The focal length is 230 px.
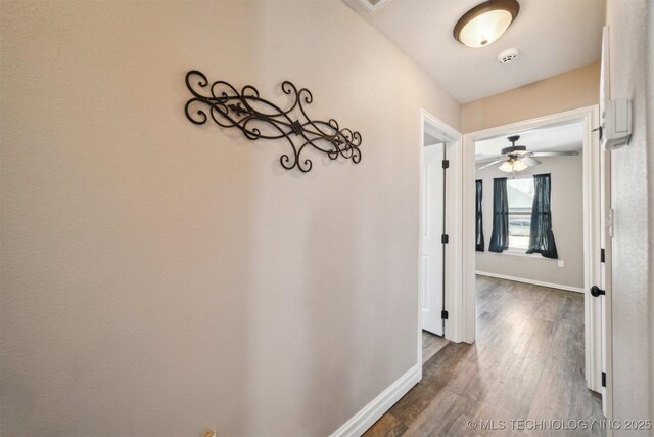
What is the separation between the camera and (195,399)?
0.83 m

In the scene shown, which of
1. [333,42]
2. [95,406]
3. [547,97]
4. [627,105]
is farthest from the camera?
[547,97]

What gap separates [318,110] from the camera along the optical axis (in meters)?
1.18

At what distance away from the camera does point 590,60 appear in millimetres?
1779

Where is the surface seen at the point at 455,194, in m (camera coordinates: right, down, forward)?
(1.35, -0.25, 2.41)

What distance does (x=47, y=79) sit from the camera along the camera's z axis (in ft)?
1.95

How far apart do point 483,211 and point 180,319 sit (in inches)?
238

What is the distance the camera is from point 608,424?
3.98 ft

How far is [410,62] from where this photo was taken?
179 centimetres

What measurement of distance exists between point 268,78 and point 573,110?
8.04ft

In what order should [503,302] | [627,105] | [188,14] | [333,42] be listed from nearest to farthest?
1. [627,105]
2. [188,14]
3. [333,42]
4. [503,302]

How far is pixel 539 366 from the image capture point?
2.07 meters

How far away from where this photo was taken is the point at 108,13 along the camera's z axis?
67 cm

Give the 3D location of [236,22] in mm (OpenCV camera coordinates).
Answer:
(-357, -774, 906)

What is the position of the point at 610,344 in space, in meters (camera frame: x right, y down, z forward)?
(1.41, 0.63, 1.14)

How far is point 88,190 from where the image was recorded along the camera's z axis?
64 centimetres

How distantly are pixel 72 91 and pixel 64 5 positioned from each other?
0.23 m

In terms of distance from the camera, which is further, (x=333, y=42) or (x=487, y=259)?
(x=487, y=259)

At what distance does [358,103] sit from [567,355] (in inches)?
121

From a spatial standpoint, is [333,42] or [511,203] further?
[511,203]

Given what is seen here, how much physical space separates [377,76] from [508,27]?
2.89 ft

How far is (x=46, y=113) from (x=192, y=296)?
64 cm

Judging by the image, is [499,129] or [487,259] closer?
[499,129]
